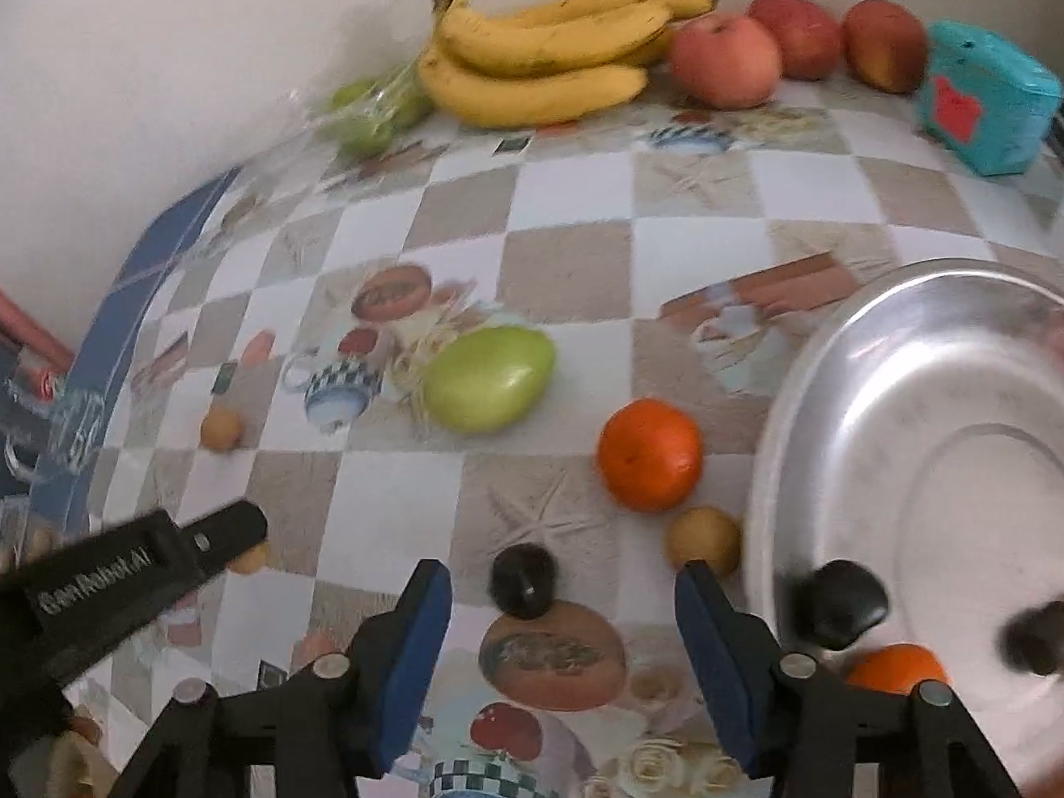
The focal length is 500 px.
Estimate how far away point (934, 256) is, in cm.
18.1
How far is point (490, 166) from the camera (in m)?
0.278
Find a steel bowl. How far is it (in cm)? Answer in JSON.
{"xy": [963, 437], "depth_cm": 15.1}
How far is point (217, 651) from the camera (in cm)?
19.6
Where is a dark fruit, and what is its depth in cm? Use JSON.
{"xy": [522, 579], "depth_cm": 15.6}
